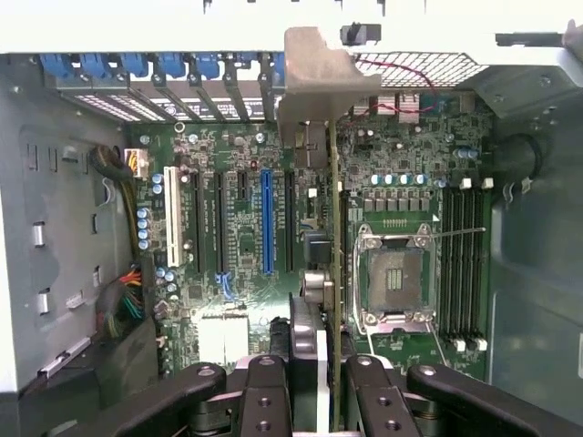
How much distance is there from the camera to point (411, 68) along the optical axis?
0.215 meters

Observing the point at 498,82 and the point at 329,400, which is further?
the point at 498,82

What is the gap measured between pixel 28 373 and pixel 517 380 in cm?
35.0

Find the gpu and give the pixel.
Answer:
(333, 227)

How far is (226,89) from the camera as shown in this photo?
0.717 feet

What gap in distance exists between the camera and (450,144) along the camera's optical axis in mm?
322

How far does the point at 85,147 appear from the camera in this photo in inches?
9.72

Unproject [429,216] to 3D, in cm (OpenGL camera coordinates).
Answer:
(12.7, 0.6, -32.6)

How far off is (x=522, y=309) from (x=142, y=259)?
31.9 cm

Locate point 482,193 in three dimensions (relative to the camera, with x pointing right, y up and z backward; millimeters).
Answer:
(173, 26, -321)

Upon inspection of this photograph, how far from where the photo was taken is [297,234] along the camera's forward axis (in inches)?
12.63

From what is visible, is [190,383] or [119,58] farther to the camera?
[119,58]

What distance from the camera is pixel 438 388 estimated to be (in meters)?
0.092

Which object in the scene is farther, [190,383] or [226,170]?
[226,170]

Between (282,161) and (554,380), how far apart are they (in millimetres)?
266

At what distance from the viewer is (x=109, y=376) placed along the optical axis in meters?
0.223

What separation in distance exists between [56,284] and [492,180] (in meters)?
0.337

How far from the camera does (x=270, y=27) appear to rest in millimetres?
164

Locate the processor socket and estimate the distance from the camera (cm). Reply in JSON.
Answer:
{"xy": [393, 273], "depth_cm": 32.9}
